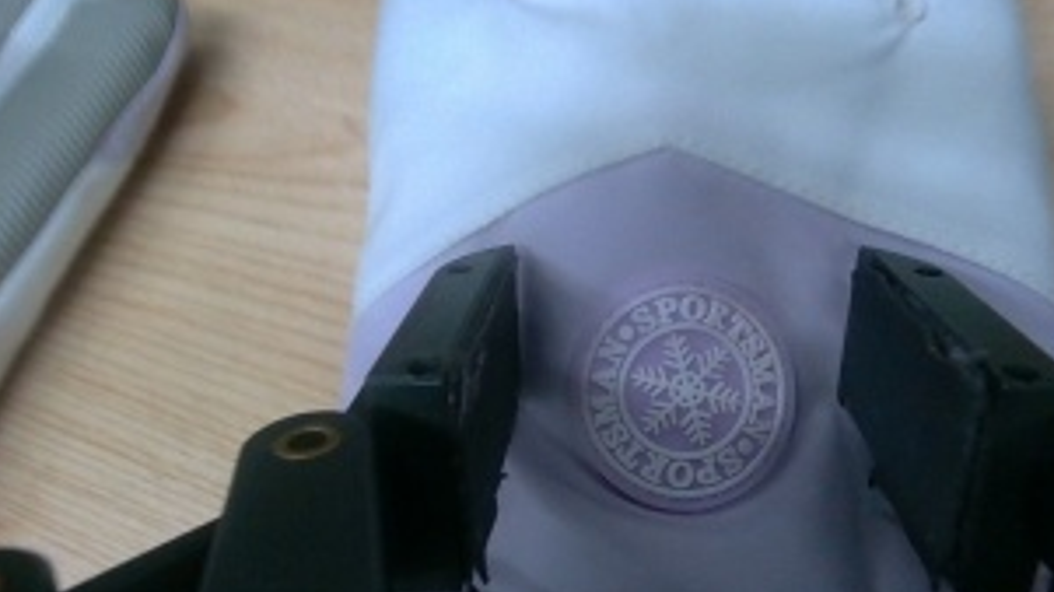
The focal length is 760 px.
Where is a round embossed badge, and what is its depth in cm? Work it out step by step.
Position in the image: (688, 390)
Opposite edges: (686, 285), (686, 509)
Span in the image = 509 - 285 = 224 px
Real span: about 2.8 cm
Distance = focal length * real span / span in the image = 760 * 2.8 / 224 = 9.5 cm
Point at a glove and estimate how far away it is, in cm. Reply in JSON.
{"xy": [22, 40], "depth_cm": 15.7}
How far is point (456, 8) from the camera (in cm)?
12.5
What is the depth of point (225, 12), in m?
0.18
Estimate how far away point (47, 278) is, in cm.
14.8
